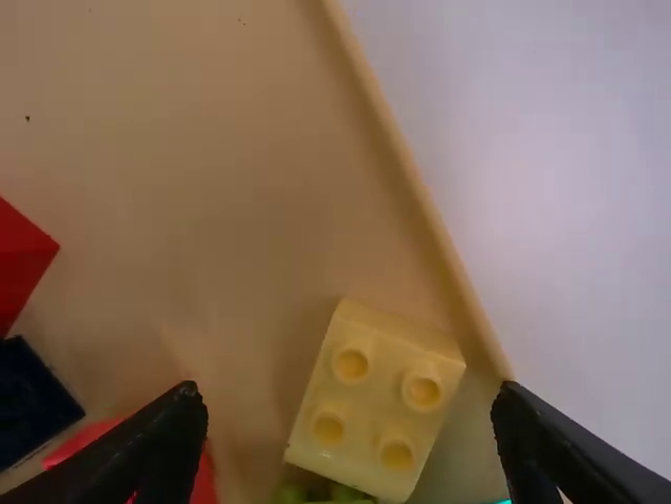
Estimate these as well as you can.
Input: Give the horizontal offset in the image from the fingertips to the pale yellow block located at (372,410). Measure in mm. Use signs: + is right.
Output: +6
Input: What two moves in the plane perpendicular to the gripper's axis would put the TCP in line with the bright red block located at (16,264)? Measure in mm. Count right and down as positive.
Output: -89, -23
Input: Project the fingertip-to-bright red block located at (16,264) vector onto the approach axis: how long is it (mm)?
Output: 27
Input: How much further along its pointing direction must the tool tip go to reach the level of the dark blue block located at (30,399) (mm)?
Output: 13
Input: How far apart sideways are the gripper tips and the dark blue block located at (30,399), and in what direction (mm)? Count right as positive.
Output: -87
